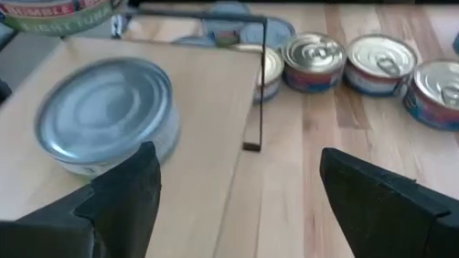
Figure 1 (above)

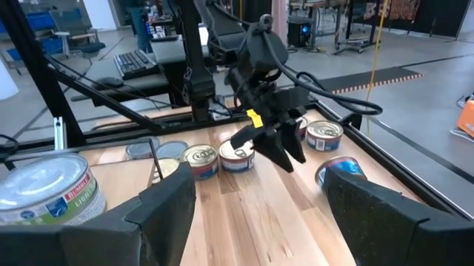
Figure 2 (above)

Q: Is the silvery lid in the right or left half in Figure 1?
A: Right.
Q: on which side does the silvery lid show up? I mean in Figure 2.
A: Left.
